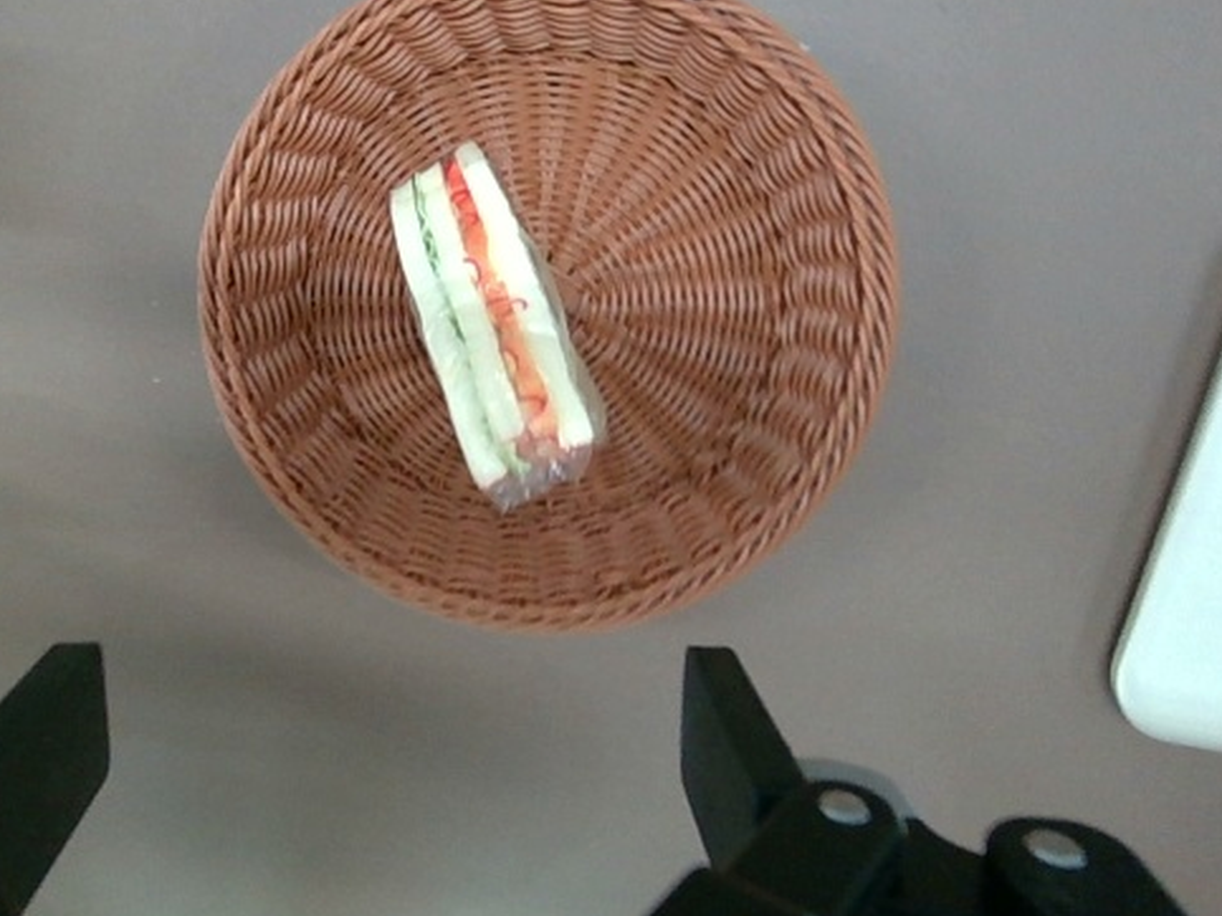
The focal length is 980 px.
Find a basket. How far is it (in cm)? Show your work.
Pixel: (684, 160)
Endpoints: (203, 288), (896, 288)
Span in pixels = 896 - 203 = 693 px
Real span ≈ 29.0 cm
Distance = focal length · real span / span in pixels = 980 · 29.0 / 693 = 41.0 cm
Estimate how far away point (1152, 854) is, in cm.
51.6
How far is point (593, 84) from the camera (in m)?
0.433
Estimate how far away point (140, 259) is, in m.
0.477
